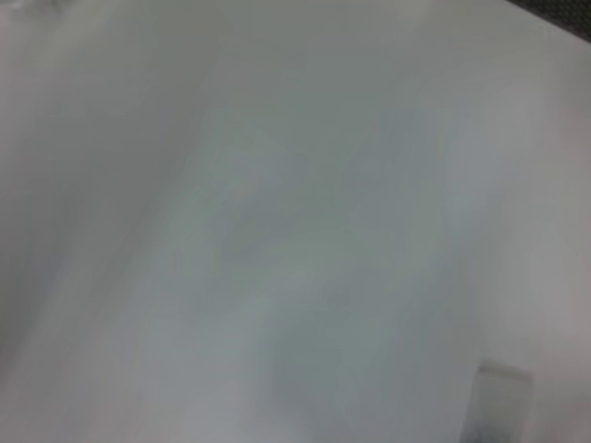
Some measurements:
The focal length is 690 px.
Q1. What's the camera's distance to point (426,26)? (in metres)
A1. Roughly 0.187 m

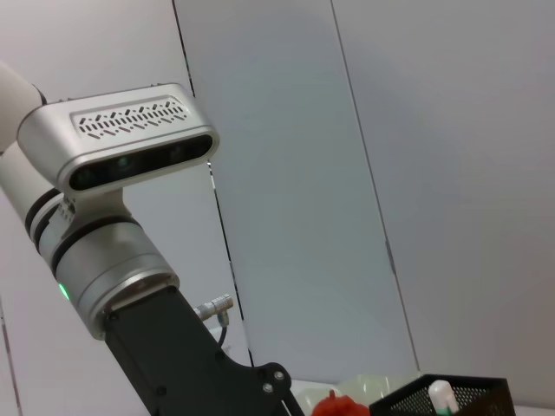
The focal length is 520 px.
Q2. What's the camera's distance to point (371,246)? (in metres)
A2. Roughly 0.745 m

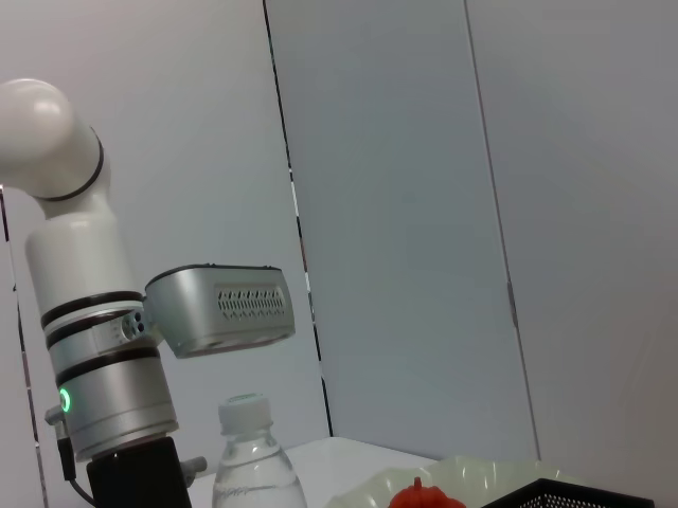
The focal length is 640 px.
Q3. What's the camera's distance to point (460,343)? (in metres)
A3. Roughly 0.735 m

